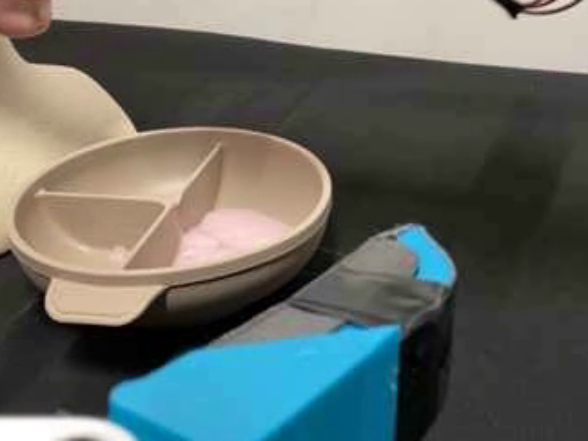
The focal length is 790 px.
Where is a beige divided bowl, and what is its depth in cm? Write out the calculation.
Location: (98, 227)
Endpoints: (11, 227), (323, 227)
Apparent size = 323 − 11 = 312 px
Real size ≈ 15.9 cm
Depth = focal length × real size ÷ apparent size = 790 × 15.9 ÷ 312 = 40.3 cm
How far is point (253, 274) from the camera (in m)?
0.362
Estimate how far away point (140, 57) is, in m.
0.759
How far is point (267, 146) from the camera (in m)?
0.477
